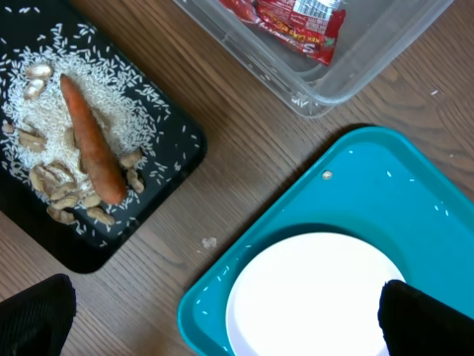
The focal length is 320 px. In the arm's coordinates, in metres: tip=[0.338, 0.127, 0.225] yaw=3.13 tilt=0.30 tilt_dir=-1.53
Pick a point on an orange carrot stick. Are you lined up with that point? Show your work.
Orange carrot stick: at (101, 162)
Going straight down, the gripper lands at: (231, 177)
Offset right in the picture ≈ -0.122 m
Offset up in the picture ≈ 0.016 m
Picture right, in the arm's axes = (cos(yaw), sin(yaw)) = (cos(3.13), sin(3.13)) = (-1.000, 0.012)
Picture up, in the arm's axes = (-sin(yaw), cos(yaw)) = (-0.012, -1.000)
Move = offset right × picture right + offset up × picture up = -0.122 × (-1.000, 0.012) + 0.016 × (-0.012, -1.000) = (0.122, -0.017) m
Target = tip + move = (0.338, 0.127) + (0.122, -0.017) = (0.460, 0.110) m
Length of the move = √(0.122² + (-0.017)²) = 0.123 m
Lined up (within 0.02 m)? 0.123 ≥ 0.02, so no
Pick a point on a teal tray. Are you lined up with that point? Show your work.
Teal tray: at (388, 202)
Going straight down, the gripper lands at: (231, 177)
Offset right in the picture ≈ 0.156 m
Offset up in the picture ≈ -0.022 m
Picture right, in the arm's axes = (cos(yaw), sin(yaw)) = (cos(3.13), sin(3.13)) = (-1.000, 0.012)
Picture up, in the arm's axes = (-sin(yaw), cos(yaw)) = (-0.012, -1.000)
Move = offset right × picture right + offset up × picture up = 0.156 × (-1.000, 0.012) + (-0.022) × (-0.012, -1.000) = (-0.156, 0.024) m
Target = tip + move = (0.338, 0.127) + (-0.156, 0.024) = (0.182, 0.151) m
Length of the move = √((-0.156)² + 0.024²) = 0.158 m
Lined up (within 0.02 m)? 0.158 ≥ 0.02, so no
